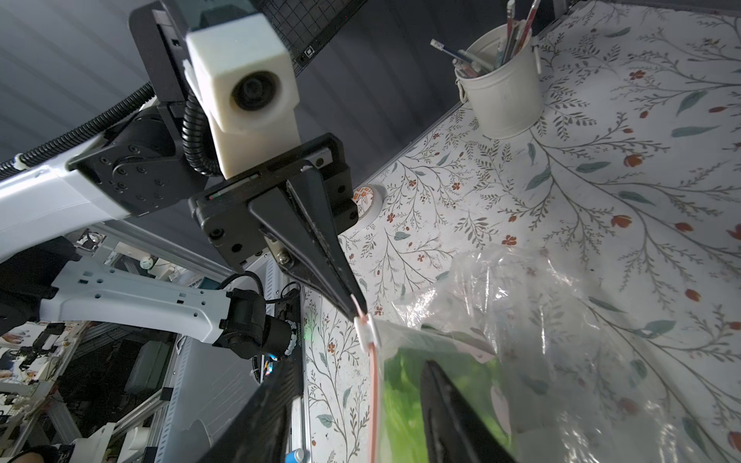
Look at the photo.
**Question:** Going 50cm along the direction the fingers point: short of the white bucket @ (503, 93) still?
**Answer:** No.

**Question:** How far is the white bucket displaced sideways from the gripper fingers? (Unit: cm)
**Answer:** right 19.0

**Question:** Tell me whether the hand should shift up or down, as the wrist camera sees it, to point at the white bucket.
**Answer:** up

